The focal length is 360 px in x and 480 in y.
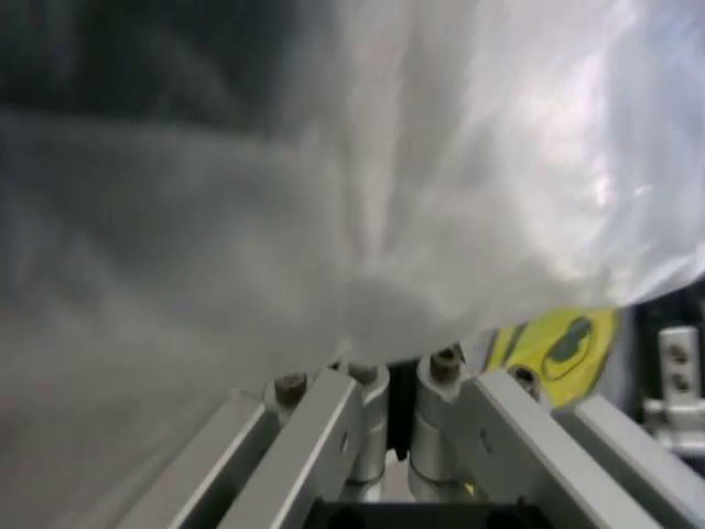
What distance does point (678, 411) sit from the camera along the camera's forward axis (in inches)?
5.84

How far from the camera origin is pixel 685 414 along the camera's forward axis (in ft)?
0.485
